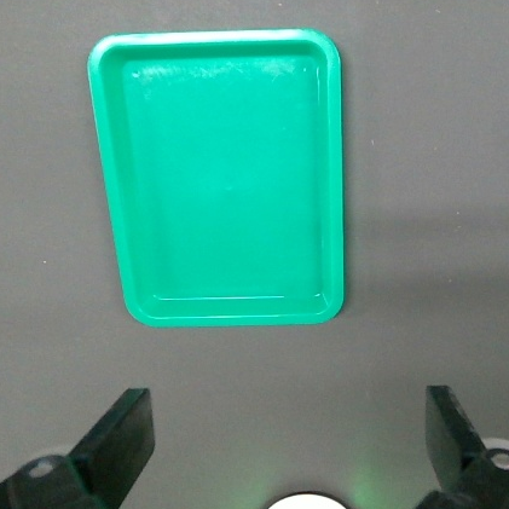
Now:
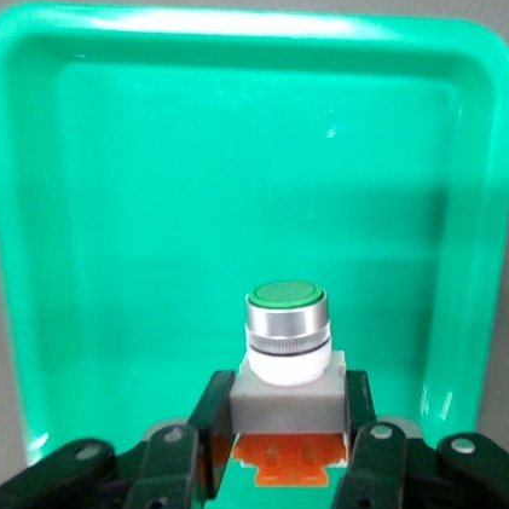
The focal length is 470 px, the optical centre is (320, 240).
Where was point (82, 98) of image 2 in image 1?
[134, 78]
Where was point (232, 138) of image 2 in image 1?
[210, 92]
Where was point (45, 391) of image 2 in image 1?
[123, 232]
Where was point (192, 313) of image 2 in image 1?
[197, 188]
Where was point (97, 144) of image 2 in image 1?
[142, 101]
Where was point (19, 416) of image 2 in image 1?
[105, 259]
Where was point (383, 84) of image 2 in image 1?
[280, 60]
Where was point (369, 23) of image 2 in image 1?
[266, 32]
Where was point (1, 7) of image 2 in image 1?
[92, 37]
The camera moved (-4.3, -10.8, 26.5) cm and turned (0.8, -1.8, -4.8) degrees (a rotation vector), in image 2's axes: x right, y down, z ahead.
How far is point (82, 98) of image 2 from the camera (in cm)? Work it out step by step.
In image 1: (134, 78)
Lens distortion: small
With the camera's turn undone = (134, 78) rotated by (-0.8, 1.8, 4.8) degrees = (165, 73)
Parallax in x = 165 - 82 = 83 px
Pixels from centre = 165 - 320 = -155 px
Depth = (focal length * move right - pixels from centre * move ahead) / parallax = (470 * (-4.3) - (-155) * 26.5) / 83 = (-2021 - (-4107.5)) / 83 = 2086.5 / 83 = 25.1 cm
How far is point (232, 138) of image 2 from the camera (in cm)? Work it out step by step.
In image 1: (210, 92)
Lens distortion: small
With the camera's turn undone = (210, 92) rotated by (-0.8, 1.8, 4.8) degrees = (238, 92)
Parallax in y = 92 - 138 = -46 px
Pixels from centre = 92 - 240 = -148 px
Depth = (focal length * move down - pixels from centre * move ahead) / parallax = (470 * (-10.8) - (-148) * 26.5) / (-46) = (-5076 - (-3922)) / (-46) = -1154 / (-46) = 25.1 cm
